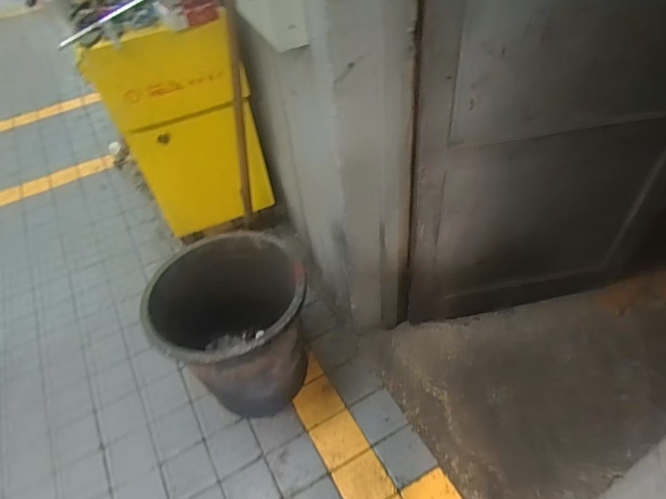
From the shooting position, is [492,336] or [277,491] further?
[492,336]

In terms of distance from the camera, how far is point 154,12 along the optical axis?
1.43 meters

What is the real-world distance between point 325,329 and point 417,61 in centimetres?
107.7

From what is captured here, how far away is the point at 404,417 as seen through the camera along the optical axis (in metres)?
1.51

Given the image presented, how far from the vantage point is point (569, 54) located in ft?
3.64

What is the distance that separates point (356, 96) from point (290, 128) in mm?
503

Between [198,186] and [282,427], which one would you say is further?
[198,186]

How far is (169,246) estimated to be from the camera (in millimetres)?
2190

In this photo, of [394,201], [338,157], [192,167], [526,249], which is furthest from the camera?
[192,167]

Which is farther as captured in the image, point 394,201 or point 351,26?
point 394,201

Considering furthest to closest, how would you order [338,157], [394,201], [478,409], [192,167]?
[192,167]
[478,409]
[394,201]
[338,157]

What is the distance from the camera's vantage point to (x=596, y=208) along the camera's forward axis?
157.0cm

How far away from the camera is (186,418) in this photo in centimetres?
156.4

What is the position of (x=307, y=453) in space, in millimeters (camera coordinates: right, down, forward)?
(-81, 652, 1458)

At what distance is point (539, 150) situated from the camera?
4.268ft

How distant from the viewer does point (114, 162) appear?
2.67 meters

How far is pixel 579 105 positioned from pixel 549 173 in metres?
0.27

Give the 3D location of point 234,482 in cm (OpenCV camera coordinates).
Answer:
(-30.2, 72.0, 141.3)

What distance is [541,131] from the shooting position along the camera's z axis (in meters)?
1.23

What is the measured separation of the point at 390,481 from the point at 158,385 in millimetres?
875

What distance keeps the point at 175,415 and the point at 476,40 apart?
4.755ft

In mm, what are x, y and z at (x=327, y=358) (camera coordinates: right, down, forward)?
(-19, 406, 1708)

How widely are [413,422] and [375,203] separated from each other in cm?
73.9
